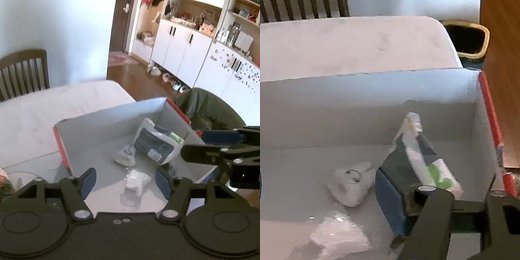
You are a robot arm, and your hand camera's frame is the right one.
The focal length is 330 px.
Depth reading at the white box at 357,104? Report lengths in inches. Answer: 13.6 in
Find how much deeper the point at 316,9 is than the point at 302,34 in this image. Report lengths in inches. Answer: 23.5 in
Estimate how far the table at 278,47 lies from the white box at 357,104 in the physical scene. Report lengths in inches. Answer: 11.1 in
